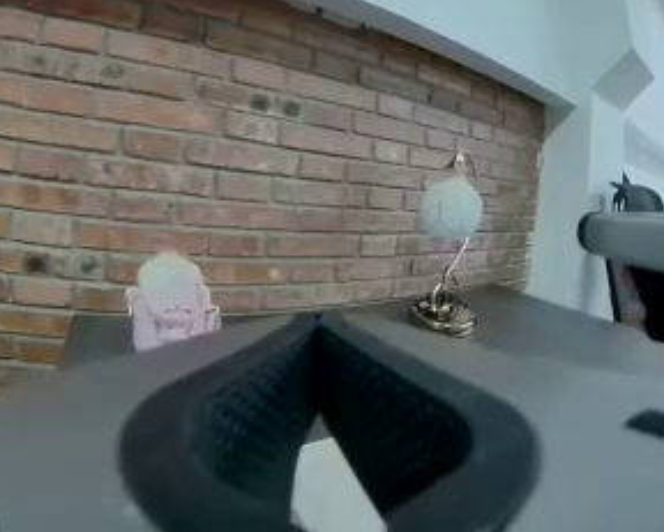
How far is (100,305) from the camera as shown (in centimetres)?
59.5

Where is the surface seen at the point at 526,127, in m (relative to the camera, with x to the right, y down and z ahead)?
(0.721, -0.459, 1.103)

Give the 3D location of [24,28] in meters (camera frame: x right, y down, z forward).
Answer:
(-0.535, -0.354, 0.370)

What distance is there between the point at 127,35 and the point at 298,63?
13.72 inches

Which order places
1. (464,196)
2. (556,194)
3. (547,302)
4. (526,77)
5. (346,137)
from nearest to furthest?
(464,196), (346,137), (526,77), (547,302), (556,194)

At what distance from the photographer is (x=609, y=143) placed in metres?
1.09

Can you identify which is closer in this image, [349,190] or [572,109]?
[349,190]

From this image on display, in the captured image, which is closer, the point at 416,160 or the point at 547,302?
the point at 416,160

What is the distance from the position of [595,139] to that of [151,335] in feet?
4.67

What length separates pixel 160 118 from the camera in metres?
0.54

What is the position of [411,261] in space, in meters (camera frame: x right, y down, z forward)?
(0.214, -0.008, 0.952)

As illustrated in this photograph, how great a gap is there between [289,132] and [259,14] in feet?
0.84

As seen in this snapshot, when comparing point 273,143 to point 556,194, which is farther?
point 556,194

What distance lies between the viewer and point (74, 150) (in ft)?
1.61

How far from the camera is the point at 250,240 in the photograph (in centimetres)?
70.5

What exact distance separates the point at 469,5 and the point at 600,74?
66.1 cm

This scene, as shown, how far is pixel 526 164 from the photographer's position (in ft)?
3.76

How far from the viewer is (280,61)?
0.61m

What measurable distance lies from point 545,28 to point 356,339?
1271 mm

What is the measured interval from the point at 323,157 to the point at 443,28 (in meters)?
0.41

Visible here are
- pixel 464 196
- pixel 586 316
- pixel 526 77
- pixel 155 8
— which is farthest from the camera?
pixel 586 316

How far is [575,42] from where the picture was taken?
0.95 meters

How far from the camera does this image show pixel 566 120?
1077 mm
